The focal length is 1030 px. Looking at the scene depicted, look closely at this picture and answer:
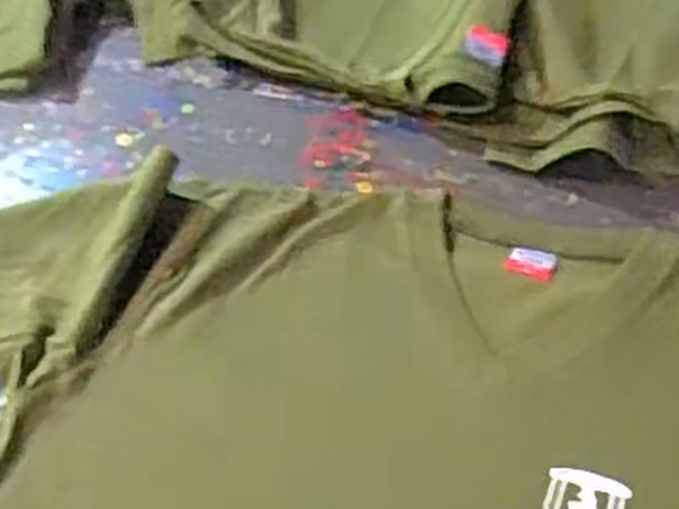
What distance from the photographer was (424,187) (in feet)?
2.380

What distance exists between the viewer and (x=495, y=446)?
61.6cm

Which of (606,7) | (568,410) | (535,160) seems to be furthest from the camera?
(606,7)

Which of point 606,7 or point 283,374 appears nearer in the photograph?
point 283,374

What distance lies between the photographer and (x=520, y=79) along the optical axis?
77.5 centimetres

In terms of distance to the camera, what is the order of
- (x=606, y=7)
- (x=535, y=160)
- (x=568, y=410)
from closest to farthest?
1. (x=568, y=410)
2. (x=535, y=160)
3. (x=606, y=7)

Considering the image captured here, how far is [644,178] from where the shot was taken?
71.5 centimetres

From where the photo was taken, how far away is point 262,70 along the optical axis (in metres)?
0.810

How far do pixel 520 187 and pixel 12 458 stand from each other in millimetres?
380

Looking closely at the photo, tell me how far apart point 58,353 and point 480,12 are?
397 mm

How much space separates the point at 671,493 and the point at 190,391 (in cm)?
29.7

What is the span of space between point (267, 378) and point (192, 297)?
80mm

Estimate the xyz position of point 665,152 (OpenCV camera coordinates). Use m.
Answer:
(0.223, -0.069, 0.703)

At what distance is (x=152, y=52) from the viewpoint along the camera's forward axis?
0.830m

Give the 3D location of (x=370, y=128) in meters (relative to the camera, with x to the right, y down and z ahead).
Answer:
(0.024, -0.092, 0.777)

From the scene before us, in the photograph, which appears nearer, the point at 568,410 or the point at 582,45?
the point at 568,410

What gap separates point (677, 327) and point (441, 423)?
0.160 metres

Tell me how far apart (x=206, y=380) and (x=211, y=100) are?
0.816 feet

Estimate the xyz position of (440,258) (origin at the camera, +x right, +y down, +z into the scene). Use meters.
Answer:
(0.067, 0.003, 0.681)

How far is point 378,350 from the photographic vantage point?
0.645 m

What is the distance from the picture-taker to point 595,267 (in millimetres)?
669

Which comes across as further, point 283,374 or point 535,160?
point 535,160

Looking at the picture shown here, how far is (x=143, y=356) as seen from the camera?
657 millimetres
